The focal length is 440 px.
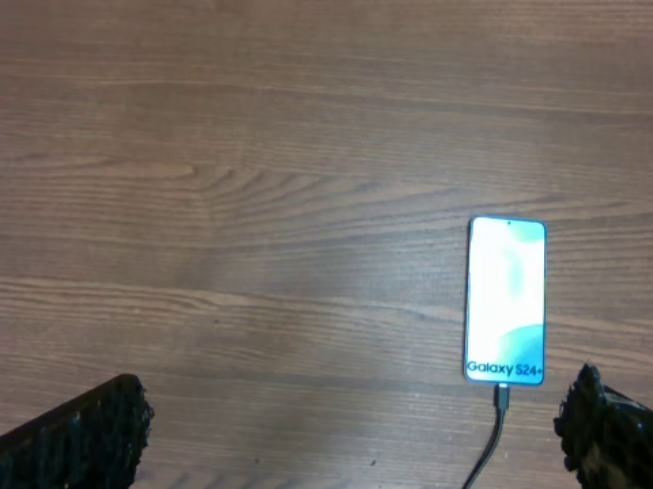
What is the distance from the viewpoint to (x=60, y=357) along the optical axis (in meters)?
0.425

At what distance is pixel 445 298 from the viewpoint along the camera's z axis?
420mm

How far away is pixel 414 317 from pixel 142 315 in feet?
0.841

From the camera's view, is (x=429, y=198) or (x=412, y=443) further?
(x=429, y=198)

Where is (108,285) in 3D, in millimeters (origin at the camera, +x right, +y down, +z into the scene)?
(-205, 39, 434)

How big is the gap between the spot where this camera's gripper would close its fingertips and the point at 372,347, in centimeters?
32.8

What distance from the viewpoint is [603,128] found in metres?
0.442

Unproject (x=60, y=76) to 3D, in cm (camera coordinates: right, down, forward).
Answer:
(-27.2, -17.3, 47.4)

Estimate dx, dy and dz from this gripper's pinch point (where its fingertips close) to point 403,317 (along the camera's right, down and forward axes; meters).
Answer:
(0.067, 0.036, 0.323)

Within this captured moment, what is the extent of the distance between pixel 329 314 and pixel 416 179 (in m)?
0.159

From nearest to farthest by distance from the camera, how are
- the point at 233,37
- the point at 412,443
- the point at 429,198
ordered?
the point at 412,443 → the point at 429,198 → the point at 233,37

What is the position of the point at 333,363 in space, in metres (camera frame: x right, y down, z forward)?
(0.008, 0.111, 0.414)

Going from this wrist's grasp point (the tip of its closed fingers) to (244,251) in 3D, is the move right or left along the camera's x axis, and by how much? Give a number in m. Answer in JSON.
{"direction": "left", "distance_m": 0.085}

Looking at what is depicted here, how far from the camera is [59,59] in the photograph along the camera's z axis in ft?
1.568

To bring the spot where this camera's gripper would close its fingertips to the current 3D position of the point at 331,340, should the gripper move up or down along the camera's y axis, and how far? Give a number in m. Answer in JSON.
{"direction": "down", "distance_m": 0.056}

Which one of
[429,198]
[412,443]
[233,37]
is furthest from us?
[233,37]

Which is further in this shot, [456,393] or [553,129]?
[553,129]

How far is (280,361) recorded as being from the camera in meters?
0.416

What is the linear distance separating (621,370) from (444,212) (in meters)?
0.229

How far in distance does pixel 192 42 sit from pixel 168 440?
1.297ft

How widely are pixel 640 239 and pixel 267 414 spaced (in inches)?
15.96

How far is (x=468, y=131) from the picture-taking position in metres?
0.447

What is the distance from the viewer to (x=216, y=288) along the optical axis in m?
0.430

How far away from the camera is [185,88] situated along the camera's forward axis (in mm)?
467

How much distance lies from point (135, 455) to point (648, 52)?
0.592 metres

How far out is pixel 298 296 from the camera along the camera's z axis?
42.6cm

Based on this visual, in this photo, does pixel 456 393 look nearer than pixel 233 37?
Yes
